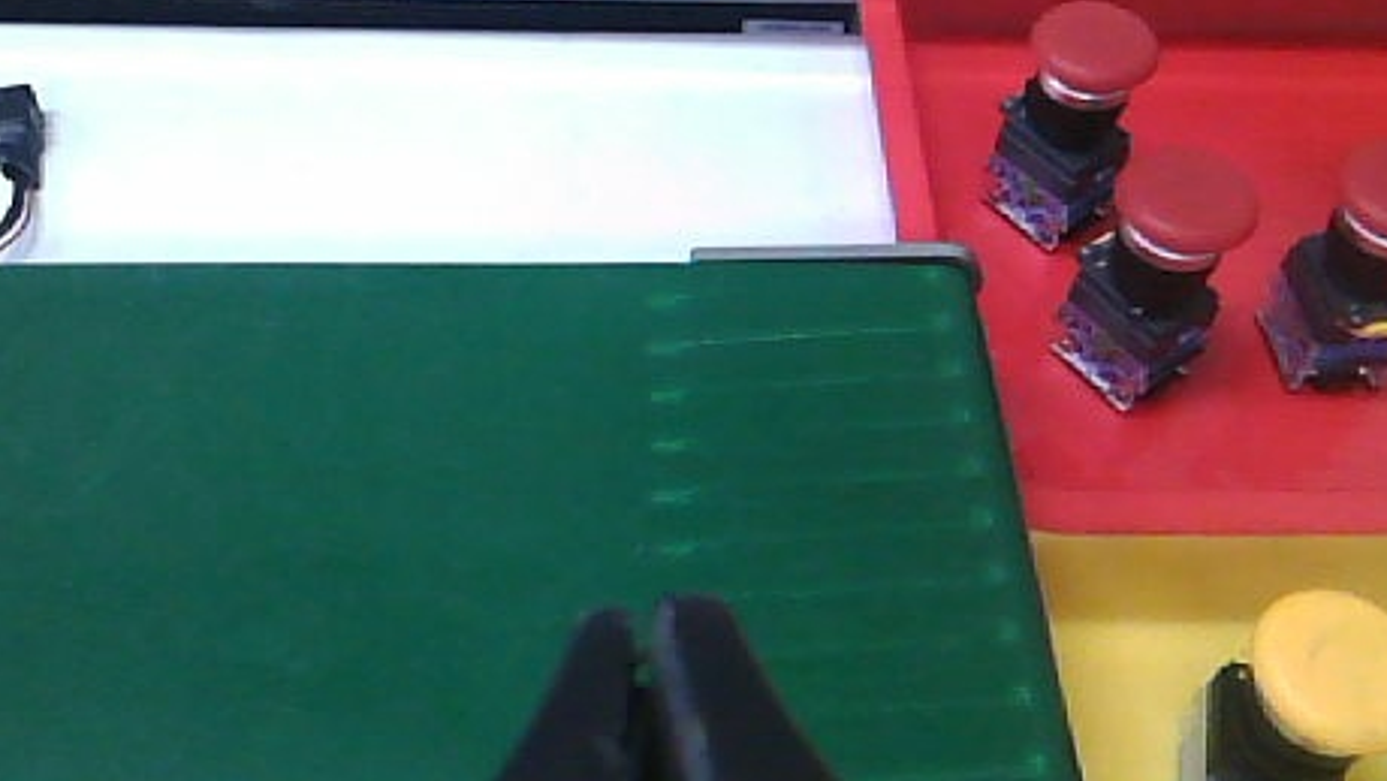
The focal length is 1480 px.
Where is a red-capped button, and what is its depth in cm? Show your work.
Position in the image: (1096, 49)
Opposite edges: (1032, 48), (1159, 48)
Size in the image = 1159 - 1032 = 127 px
True size ≈ 3.7 cm
Depth = focal length · true size / size in the image = 1480 · 3.7 / 127 = 43.1 cm
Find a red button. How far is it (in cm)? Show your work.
Position in the image: (1183, 200)
Opposite edges: (1117, 203), (1255, 203)
Size in the image = 1255 - 1117 = 138 px
True size ≈ 3.6 cm
Depth = focal length · true size / size in the image = 1480 · 3.6 / 138 = 38.6 cm
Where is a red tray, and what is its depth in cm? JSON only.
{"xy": [1298, 49], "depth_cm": 55.5}
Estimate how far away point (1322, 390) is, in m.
0.455
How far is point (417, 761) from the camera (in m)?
0.311
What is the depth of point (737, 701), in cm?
9.5
